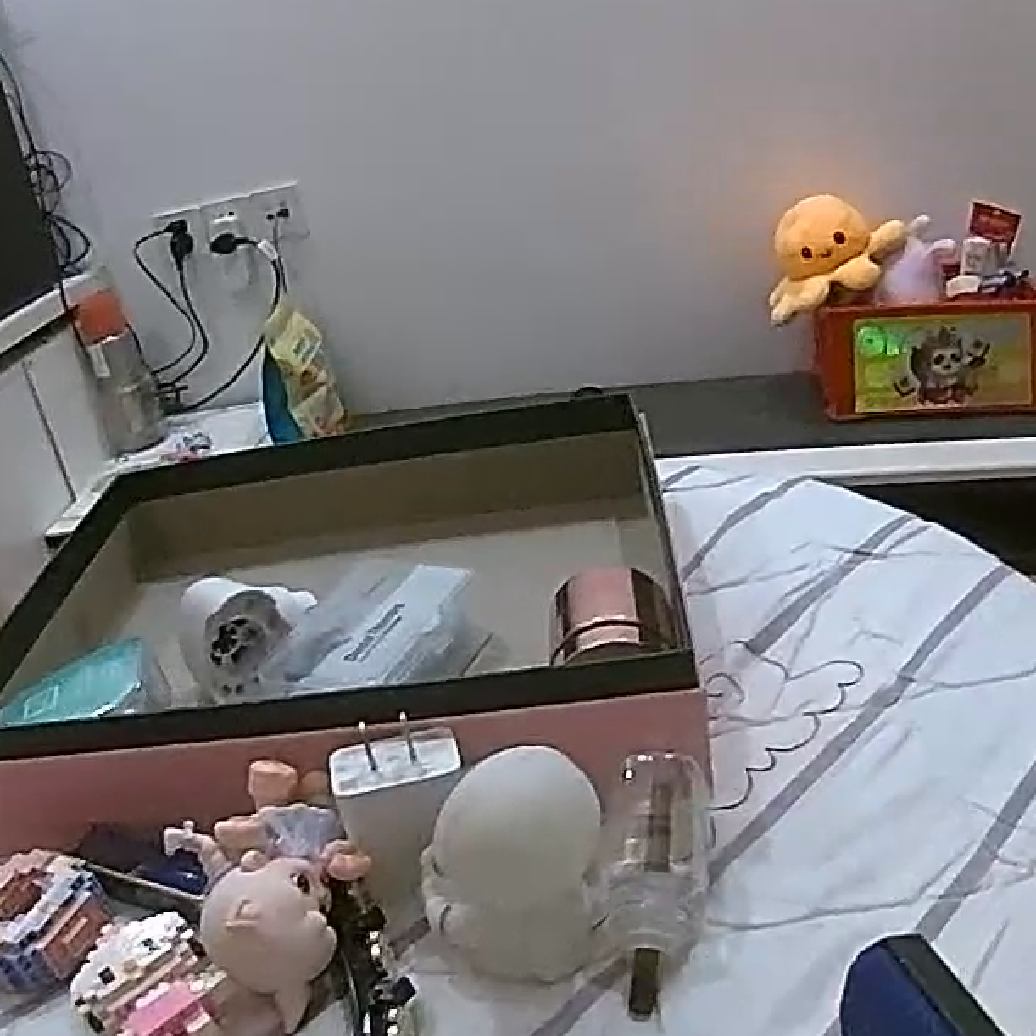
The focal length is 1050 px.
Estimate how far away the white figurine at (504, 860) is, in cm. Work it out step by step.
Physical size ≈ 4.5 cm
Endpoints: (424, 854), (590, 867)
Size in pixels = √((590 − 424)² + (867 − 854)²) = 167 px
Depth = focal length × physical size / size in pixels = 1050 × 4.5 / 167 = 28.3 cm
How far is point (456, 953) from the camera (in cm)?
30.6
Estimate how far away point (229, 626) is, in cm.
41.1
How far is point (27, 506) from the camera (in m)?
1.43
